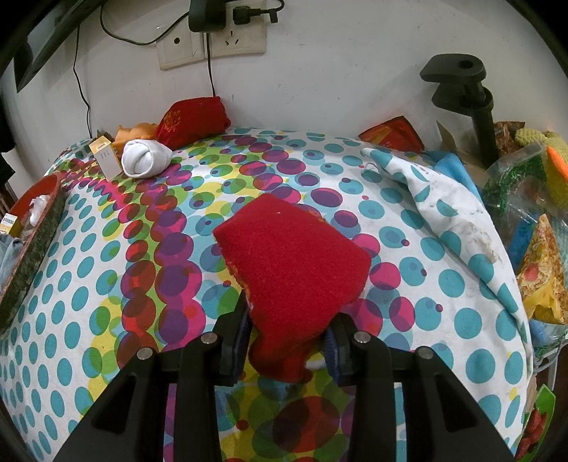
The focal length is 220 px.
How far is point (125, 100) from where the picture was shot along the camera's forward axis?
25.9cm

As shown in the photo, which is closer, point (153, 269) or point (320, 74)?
point (153, 269)

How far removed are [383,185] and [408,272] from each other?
10.2cm

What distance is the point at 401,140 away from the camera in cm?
23.7

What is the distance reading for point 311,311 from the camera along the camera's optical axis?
84mm

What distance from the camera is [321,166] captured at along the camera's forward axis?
219mm

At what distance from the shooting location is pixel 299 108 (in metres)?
0.253

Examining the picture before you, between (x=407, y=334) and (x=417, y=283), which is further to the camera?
(x=417, y=283)

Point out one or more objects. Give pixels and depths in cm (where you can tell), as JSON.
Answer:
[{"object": "red cloth pouch", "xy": [295, 263], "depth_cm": 9.2}, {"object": "folded dotted cloth", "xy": [444, 210], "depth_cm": 13.9}, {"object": "orange toy", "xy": [137, 133], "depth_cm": 23.3}, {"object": "black clamp stand", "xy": [462, 96]}, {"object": "dotted tablecloth", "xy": [107, 284], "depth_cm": 13.0}, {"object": "tray", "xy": [32, 242]}]

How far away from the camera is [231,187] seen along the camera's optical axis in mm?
197

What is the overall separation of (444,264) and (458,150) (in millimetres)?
159

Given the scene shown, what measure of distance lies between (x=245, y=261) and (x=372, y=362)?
2.54 inches

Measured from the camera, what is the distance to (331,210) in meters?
0.176

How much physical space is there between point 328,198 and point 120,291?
0.188 m

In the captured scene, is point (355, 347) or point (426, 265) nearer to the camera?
point (355, 347)

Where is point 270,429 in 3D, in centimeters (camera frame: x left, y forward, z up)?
(0.7, 7.9, -9.4)

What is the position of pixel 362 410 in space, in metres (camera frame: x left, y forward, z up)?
(-0.022, 0.044, -0.047)

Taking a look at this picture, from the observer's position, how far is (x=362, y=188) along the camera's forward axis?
0.195 metres
